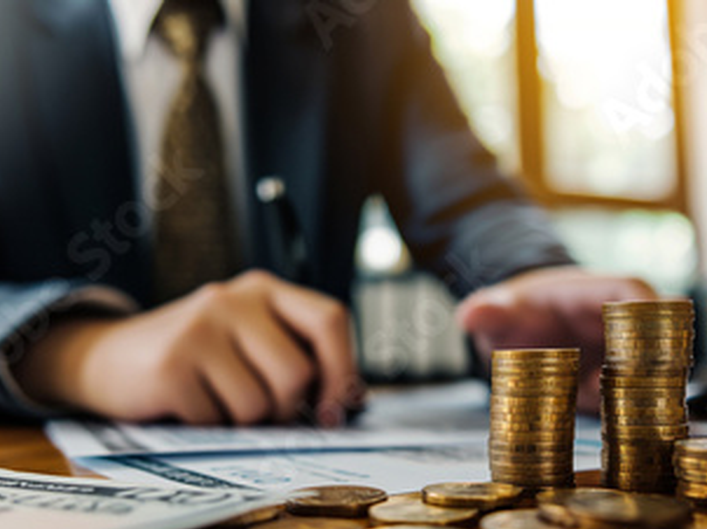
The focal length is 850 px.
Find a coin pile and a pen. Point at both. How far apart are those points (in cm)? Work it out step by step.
Coin pile: at (644, 392), depth ≈ 16.9 cm
Pen: at (286, 228), depth ≈ 37.1 cm
Offset across the image ≈ 11.1 cm
Depth offset = 37.1 − 16.9 = 20.2 cm
Straight-line distance = √(offset across the image² + depth offset²) = √(11.1² + 20.2²) = 23.0 cm
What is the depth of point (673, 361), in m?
0.17
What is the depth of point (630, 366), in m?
0.17
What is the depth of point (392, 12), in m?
0.47
